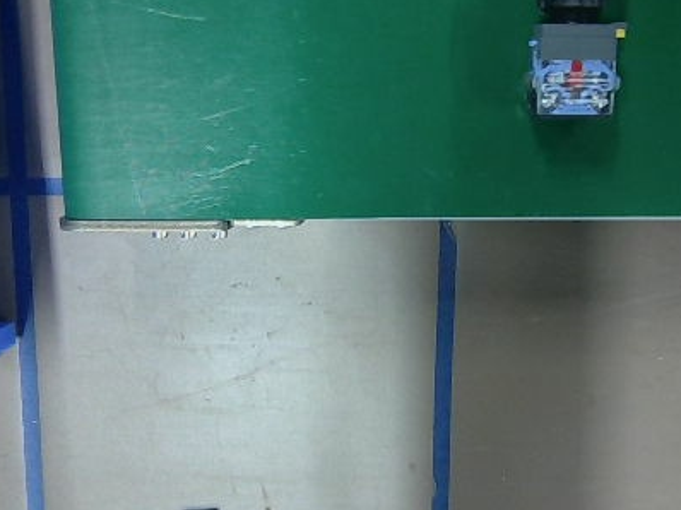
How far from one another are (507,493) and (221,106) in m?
0.28

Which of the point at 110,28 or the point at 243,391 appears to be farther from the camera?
the point at 243,391

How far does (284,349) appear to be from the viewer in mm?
463

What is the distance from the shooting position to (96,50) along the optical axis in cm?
37.3

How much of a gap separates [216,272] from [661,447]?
0.28 metres

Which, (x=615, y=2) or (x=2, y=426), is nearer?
(x=615, y=2)

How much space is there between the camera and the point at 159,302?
1.518 ft

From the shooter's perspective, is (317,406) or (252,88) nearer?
(252,88)

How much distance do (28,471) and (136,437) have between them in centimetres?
6.8

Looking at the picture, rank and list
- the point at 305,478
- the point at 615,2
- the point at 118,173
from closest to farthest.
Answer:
the point at 615,2 < the point at 118,173 < the point at 305,478

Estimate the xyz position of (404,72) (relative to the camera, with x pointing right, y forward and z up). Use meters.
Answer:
(0.030, 0.364, 0.084)

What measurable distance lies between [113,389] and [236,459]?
0.269 ft

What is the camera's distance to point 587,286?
1.453 ft

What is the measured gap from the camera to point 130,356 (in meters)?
0.47

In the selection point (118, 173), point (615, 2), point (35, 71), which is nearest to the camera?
point (615, 2)

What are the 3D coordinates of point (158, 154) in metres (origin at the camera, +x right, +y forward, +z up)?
(-0.085, 0.378, 0.047)

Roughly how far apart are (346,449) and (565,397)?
0.13 metres

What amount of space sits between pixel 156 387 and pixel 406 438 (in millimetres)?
148

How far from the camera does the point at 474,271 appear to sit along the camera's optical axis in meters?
0.45

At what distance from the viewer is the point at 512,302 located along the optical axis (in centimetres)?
44.8

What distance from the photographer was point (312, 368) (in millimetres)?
463

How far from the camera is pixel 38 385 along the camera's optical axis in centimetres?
47.7

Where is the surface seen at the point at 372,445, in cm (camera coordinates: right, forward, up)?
(1.9, 46.9, -11.2)
